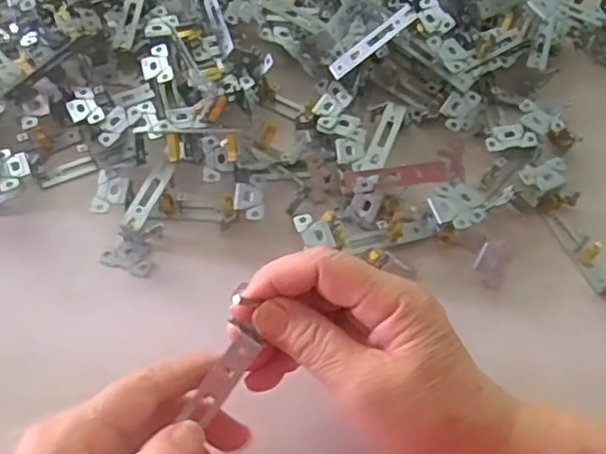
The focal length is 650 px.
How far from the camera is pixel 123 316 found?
1.301 feet

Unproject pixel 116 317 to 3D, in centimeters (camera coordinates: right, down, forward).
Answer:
(-11.1, 5.4, 39.6)

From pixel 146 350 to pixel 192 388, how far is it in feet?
0.272

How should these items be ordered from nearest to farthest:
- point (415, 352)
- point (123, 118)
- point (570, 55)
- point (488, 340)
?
point (415, 352) < point (488, 340) < point (123, 118) < point (570, 55)

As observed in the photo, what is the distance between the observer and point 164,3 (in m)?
0.496

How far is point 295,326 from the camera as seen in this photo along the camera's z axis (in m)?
0.304

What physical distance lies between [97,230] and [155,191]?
47mm

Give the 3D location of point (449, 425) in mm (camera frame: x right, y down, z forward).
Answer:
(64, 87, 287)

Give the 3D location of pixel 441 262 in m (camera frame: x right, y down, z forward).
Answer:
(0.087, 0.022, 0.409)

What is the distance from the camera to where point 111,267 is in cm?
41.1

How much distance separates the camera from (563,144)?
1.464ft

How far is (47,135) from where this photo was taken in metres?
0.446

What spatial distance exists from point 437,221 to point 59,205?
0.245 metres

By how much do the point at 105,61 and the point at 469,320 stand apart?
0.317 m

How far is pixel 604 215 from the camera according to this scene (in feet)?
1.410

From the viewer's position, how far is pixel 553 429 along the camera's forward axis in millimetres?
300

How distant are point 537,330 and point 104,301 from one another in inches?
10.23

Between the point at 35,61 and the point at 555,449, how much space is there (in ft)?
1.323

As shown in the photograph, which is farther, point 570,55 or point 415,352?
point 570,55

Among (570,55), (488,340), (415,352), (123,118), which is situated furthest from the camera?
(570,55)

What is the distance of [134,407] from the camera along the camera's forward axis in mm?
296

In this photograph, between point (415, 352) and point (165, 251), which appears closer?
point (415, 352)

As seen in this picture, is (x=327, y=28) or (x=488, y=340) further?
(x=327, y=28)
